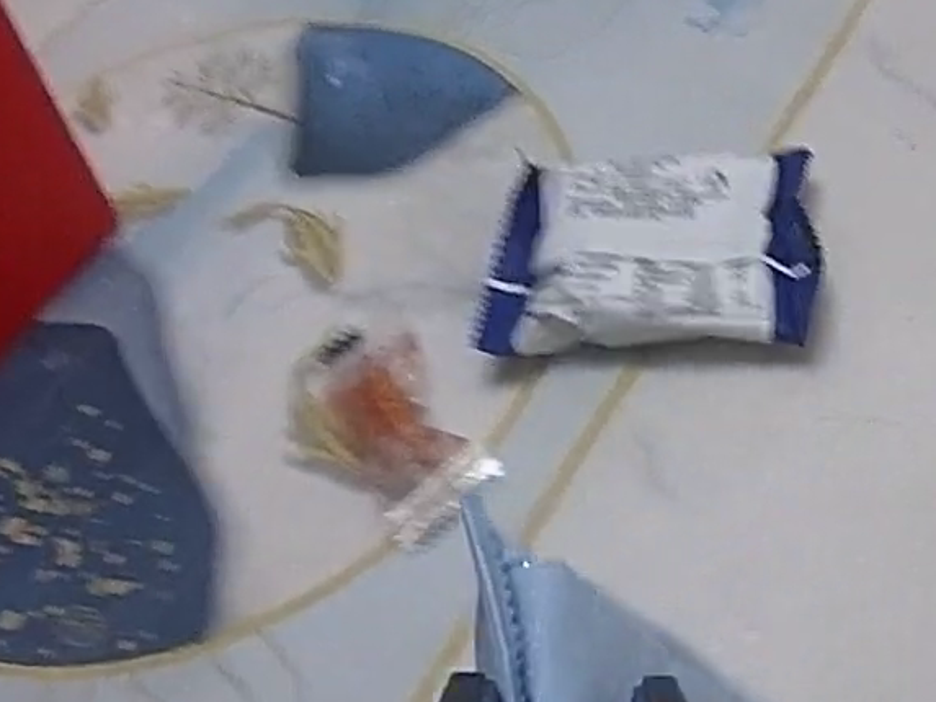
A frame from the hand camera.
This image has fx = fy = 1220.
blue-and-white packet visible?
Yes
